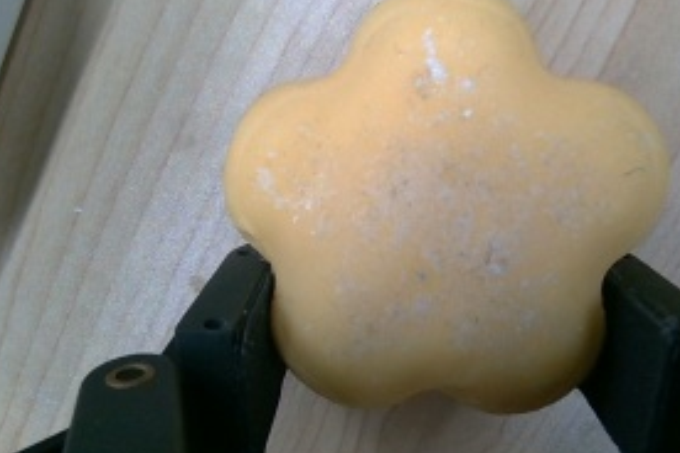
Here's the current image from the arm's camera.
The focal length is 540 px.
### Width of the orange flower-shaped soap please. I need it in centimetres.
5.6

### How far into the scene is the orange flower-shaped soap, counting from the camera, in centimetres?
6.4

